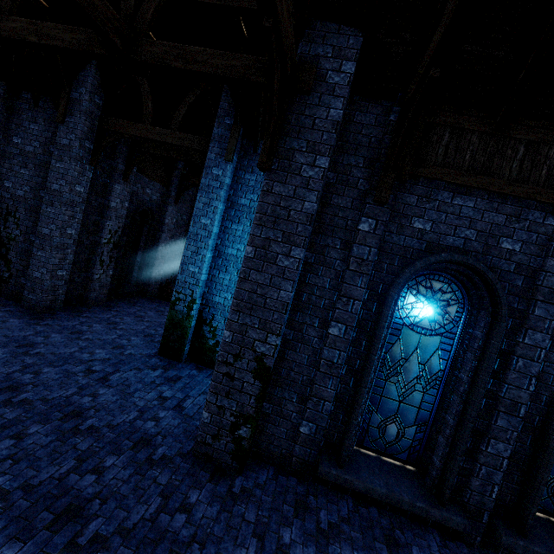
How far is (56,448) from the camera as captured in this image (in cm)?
447

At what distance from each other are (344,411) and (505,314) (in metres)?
3.12

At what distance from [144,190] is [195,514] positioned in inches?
500

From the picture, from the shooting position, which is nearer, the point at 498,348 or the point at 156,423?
the point at 498,348

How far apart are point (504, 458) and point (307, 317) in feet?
13.1

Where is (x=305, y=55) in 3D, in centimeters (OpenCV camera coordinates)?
(48, -365, 457)

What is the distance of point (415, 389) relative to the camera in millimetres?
5277

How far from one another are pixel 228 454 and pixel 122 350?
204 inches

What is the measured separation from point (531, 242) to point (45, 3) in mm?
13012

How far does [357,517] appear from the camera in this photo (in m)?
4.73

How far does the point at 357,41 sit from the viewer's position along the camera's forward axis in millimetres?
4438

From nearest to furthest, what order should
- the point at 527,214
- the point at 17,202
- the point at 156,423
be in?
the point at 527,214 < the point at 156,423 < the point at 17,202

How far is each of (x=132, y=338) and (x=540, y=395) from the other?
10.4m

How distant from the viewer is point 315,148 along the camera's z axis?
4586 millimetres

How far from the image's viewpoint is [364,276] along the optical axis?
16.2 feet

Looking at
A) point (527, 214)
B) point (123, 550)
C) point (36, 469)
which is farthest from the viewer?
point (527, 214)

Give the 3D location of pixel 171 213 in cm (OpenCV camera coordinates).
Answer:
(-573, -347, 1510)

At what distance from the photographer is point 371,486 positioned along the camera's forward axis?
185 inches

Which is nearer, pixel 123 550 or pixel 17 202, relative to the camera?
pixel 123 550

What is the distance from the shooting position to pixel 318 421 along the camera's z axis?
5.13m

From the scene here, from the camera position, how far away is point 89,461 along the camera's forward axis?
14.4ft

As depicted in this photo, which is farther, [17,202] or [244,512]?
[17,202]

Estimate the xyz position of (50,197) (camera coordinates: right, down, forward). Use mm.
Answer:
(-7444, -2605, 9109)
